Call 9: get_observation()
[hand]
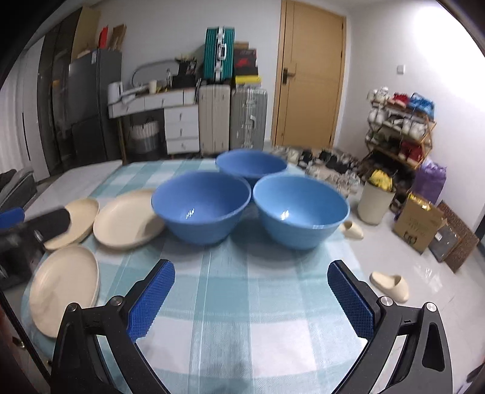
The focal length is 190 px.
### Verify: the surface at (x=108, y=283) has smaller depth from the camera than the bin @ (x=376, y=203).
Yes

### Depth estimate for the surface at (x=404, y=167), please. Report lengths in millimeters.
Looks like 1200 mm.

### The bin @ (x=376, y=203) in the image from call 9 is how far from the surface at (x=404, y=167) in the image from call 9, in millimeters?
670 mm or so.

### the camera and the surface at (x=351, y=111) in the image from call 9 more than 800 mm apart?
Yes

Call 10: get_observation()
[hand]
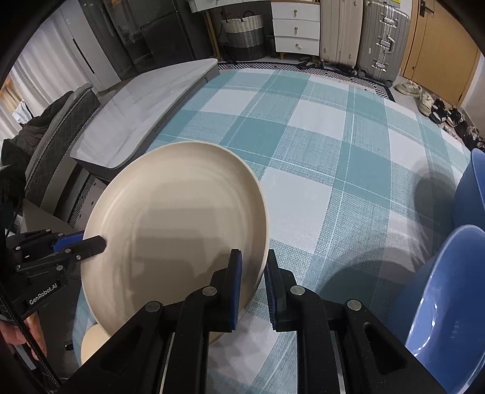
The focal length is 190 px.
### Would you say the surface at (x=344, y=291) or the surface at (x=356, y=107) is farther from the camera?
Looks like the surface at (x=356, y=107).

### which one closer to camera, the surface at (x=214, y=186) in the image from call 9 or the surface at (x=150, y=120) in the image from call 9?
Closer: the surface at (x=214, y=186) in the image from call 9

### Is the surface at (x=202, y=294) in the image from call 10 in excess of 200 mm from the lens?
No

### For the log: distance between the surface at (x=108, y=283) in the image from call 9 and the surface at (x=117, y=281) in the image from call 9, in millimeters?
Close to 18 mm.

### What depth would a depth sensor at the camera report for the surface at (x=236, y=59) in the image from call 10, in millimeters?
I'd estimate 1193 mm.

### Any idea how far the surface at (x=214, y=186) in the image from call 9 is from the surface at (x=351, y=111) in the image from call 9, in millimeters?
Roughly 2428 mm in a straight line.

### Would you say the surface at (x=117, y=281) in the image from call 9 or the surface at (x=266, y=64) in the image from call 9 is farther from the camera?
That would be the surface at (x=266, y=64) in the image from call 9.

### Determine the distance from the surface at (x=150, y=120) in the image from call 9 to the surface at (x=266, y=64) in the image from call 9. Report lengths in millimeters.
1539 mm

